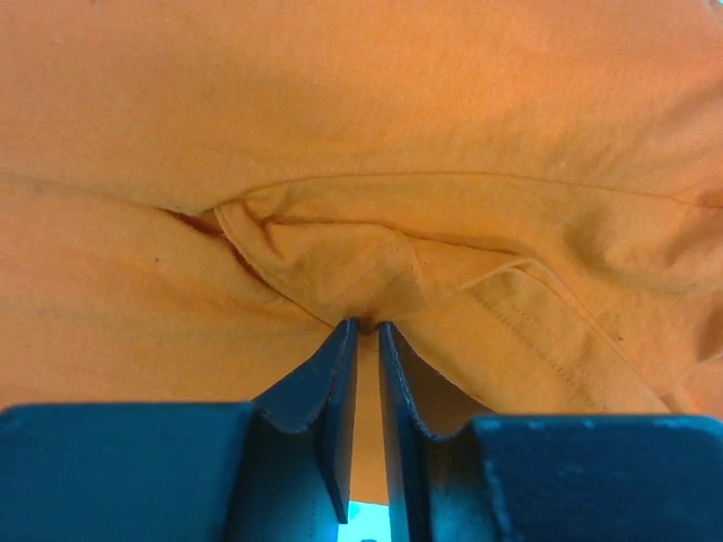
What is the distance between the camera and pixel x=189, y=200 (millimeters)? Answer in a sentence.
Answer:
Relative to the camera, pixel x=189, y=200 sits at a depth of 132 mm.
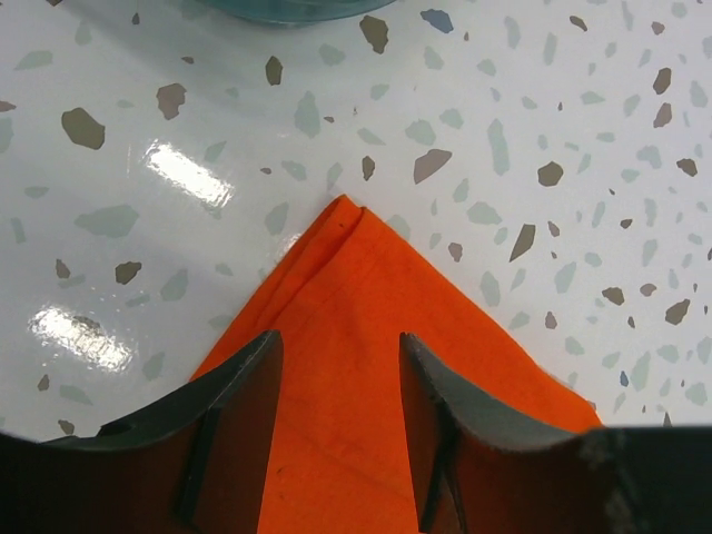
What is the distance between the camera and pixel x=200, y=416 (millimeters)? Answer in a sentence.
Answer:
Relative to the camera, pixel x=200, y=416 sits at a depth of 78 mm.
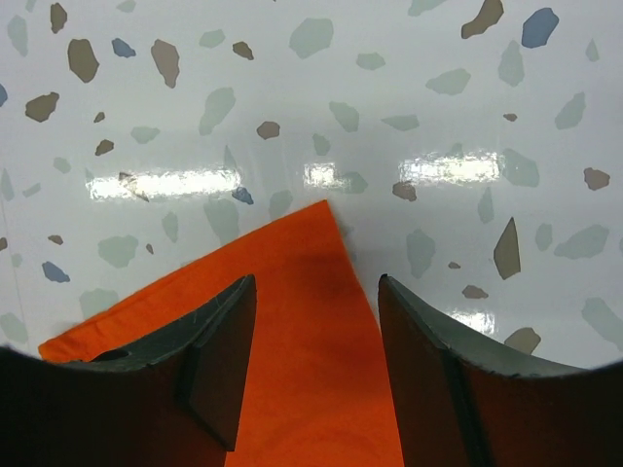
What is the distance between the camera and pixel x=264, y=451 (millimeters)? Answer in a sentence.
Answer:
Relative to the camera, pixel x=264, y=451 sits at a depth of 198 mm.
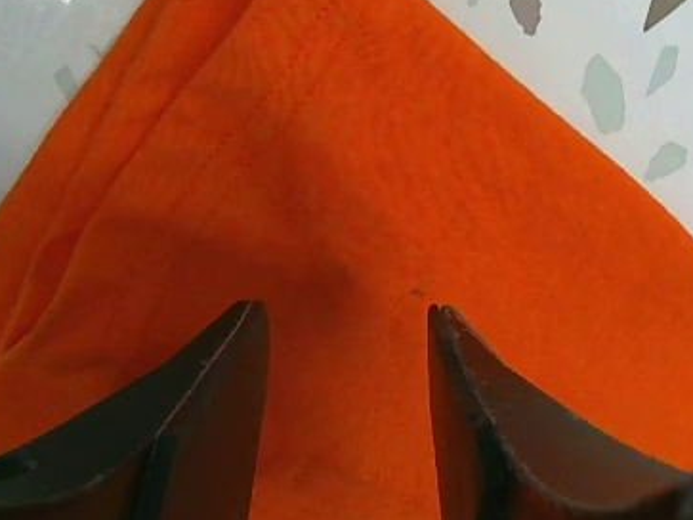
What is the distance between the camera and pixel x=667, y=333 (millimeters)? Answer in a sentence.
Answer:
Relative to the camera, pixel x=667, y=333 sits at a depth of 202 mm.
